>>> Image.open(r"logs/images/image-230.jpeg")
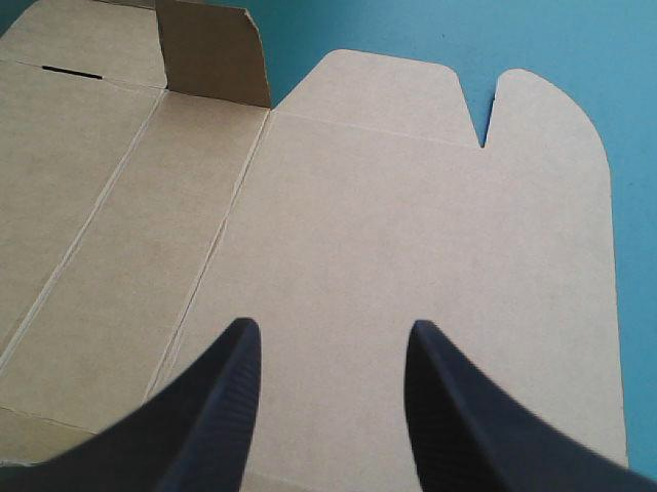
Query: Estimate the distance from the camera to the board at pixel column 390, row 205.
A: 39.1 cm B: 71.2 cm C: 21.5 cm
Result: A
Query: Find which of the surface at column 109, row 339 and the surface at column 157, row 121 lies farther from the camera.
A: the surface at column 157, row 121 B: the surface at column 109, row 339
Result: A
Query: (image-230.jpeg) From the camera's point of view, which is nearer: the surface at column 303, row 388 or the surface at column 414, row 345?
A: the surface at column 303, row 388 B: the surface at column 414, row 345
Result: B
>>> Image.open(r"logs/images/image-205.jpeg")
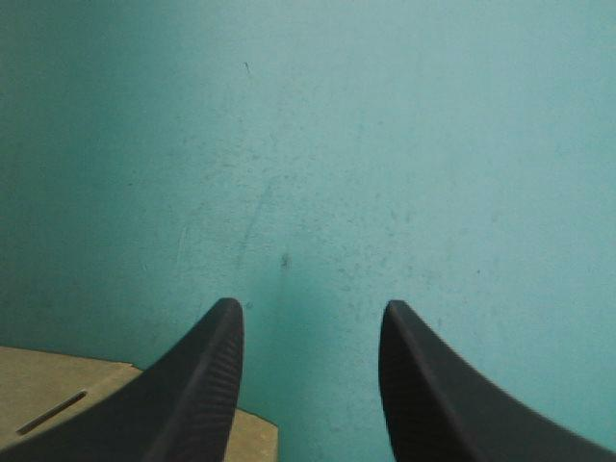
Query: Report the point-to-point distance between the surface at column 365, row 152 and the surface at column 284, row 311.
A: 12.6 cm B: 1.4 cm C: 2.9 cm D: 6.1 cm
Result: A
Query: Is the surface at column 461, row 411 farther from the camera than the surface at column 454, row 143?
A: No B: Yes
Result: A
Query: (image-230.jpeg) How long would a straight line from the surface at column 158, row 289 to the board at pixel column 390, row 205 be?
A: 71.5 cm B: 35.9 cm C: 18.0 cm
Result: C
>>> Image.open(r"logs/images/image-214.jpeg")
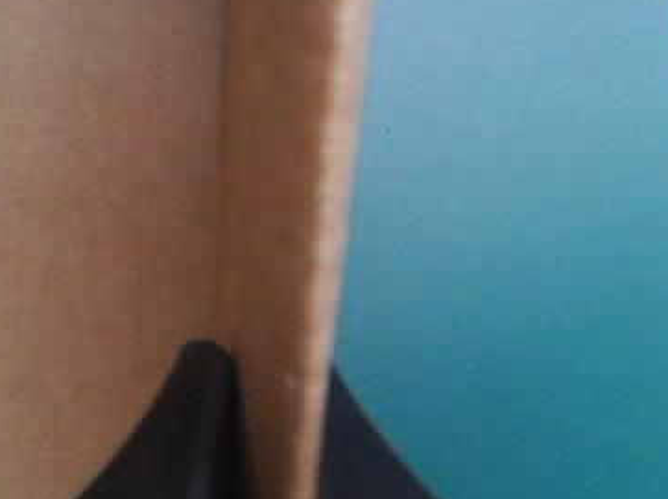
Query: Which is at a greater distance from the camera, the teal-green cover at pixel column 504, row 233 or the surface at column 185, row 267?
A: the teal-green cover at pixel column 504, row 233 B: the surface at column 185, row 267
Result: A
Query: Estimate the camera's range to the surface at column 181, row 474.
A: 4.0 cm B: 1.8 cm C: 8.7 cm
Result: C
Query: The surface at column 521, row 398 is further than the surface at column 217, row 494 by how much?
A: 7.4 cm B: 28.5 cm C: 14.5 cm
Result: C
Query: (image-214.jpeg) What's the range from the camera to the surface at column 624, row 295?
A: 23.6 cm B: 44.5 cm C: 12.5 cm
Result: A
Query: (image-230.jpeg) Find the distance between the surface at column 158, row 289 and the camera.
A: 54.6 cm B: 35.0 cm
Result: B
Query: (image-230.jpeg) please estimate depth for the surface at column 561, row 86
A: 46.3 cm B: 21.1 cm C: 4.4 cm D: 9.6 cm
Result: A
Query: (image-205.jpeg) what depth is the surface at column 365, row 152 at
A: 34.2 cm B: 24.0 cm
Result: A
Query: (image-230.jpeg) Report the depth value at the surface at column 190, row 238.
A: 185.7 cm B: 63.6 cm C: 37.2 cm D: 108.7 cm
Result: C
